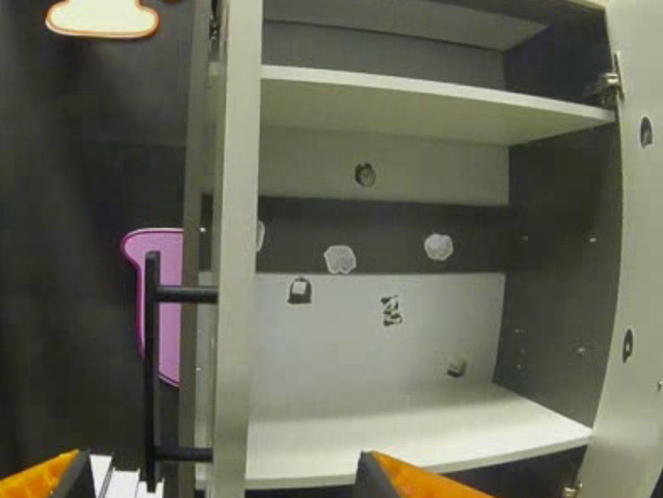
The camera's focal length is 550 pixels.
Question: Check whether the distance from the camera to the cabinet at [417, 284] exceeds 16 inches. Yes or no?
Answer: yes

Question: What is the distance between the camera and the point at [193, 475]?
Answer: The point at [193, 475] appears at a camera distance of 18.2 inches.

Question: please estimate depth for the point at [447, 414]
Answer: The image puts the point at [447, 414] at a depth of 26.8 inches.

